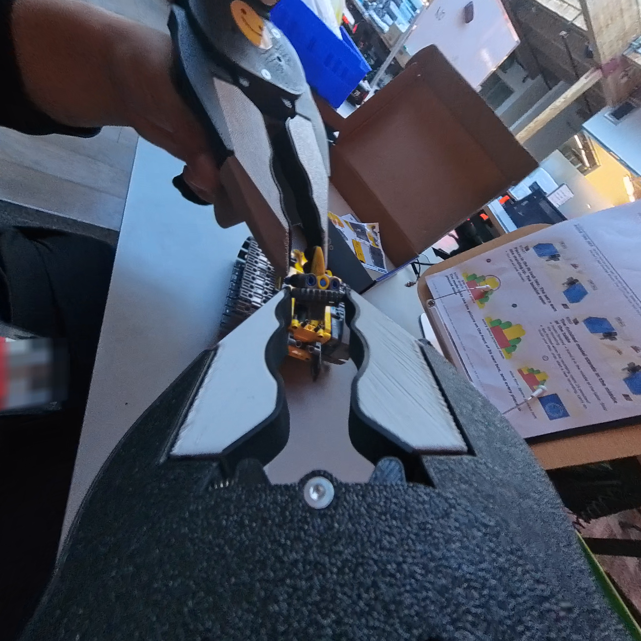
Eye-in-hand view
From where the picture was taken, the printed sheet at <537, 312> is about 40.4 cm away.
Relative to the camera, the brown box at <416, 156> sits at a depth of 57.3 cm.
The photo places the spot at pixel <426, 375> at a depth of 8.4 cm.
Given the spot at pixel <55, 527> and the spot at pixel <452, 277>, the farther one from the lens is the spot at pixel <452, 277>.
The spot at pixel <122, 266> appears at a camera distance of 26.0 cm.
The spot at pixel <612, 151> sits 498.5 cm from the camera.
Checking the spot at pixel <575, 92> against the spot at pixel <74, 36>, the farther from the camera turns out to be the spot at pixel <575, 92>.
